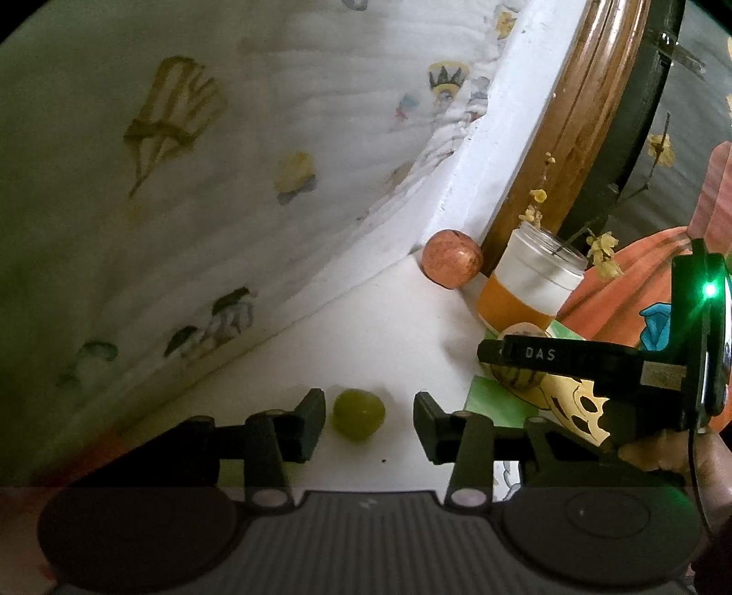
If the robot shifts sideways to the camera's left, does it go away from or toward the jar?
away from
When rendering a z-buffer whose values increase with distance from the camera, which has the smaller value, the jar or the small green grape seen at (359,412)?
the small green grape
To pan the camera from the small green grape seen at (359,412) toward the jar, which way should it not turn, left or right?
left
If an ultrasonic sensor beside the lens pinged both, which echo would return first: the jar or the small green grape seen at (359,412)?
the small green grape
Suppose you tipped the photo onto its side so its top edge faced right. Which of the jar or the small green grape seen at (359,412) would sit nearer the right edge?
the jar
